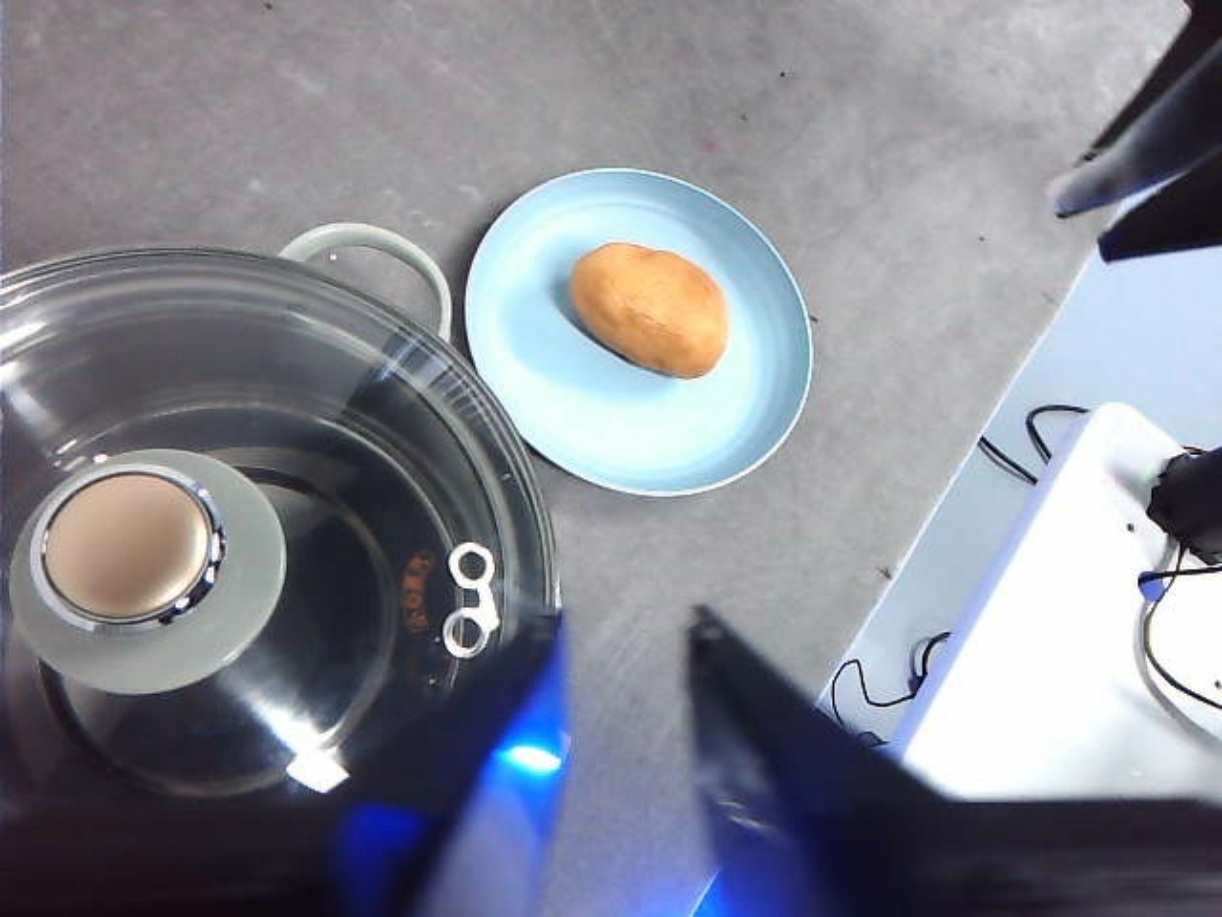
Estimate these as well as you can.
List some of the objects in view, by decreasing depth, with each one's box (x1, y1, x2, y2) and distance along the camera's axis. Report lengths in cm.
light blue plate: [466, 168, 813, 495], 47.8 cm
brown potato: [569, 243, 729, 378], 44.9 cm
pot with glass lid: [0, 224, 558, 810], 25.2 cm

